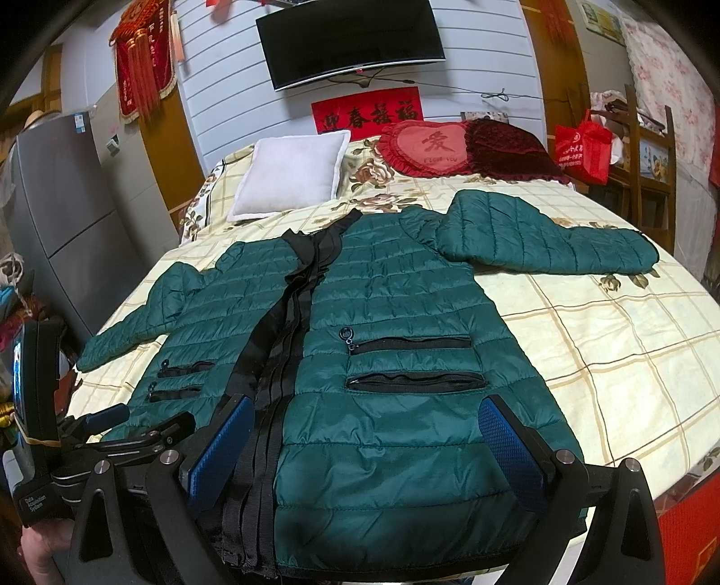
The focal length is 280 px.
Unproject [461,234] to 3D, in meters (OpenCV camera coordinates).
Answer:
(0.134, -0.114, 0.347)

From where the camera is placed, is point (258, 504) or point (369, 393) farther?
point (369, 393)

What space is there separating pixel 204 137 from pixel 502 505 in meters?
1.60

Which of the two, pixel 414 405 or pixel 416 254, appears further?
pixel 416 254

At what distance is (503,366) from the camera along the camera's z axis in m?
0.20

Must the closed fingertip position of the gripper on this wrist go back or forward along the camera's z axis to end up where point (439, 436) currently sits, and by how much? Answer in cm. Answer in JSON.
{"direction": "forward", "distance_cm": 3.4}

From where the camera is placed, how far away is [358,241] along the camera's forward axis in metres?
0.45

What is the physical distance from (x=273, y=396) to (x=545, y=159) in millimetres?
1362

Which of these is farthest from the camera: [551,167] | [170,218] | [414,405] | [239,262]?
[170,218]

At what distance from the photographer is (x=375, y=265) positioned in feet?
1.24

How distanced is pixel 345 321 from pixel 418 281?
106mm

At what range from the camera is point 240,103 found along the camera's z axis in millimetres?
913

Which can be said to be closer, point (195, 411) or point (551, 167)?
point (195, 411)

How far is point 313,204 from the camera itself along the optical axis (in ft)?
2.76

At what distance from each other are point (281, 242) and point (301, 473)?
1.492ft

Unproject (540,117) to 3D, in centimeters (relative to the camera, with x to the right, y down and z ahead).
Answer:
(86.4, -98.3, 86.9)

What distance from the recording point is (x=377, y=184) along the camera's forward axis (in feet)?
3.26

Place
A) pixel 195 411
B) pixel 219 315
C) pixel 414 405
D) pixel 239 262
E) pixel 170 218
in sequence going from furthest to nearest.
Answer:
pixel 170 218, pixel 239 262, pixel 219 315, pixel 195 411, pixel 414 405

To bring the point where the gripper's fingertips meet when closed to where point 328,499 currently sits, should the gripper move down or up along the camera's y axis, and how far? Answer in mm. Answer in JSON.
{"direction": "down", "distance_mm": 73}

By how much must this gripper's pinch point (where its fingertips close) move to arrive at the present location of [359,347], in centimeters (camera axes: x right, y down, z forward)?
(-0.4, -1.1, 12.4)

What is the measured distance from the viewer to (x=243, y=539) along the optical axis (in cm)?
12.1

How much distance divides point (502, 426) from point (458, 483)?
76mm

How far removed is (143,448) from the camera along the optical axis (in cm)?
11.4

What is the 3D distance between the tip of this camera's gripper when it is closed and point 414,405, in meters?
0.07

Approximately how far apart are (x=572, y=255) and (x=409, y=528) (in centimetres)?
39.1

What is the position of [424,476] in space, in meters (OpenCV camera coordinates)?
(0.036, 0.093, 0.143)

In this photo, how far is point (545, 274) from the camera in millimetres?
319
